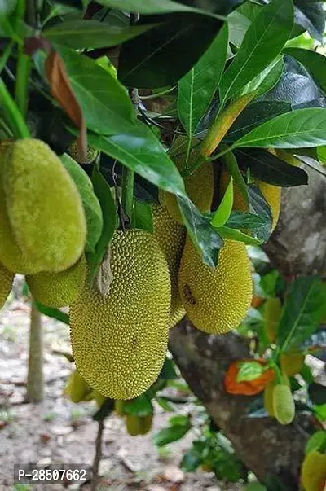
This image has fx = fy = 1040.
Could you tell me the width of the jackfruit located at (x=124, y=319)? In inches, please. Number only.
7.9
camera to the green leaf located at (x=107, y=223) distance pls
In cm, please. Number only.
178.3
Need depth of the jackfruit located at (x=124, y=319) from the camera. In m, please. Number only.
2.092
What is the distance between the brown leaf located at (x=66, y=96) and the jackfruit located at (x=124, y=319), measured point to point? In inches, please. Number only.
29.6
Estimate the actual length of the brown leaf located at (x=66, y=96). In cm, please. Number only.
15.0
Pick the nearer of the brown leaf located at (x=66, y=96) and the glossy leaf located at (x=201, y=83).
brown leaf
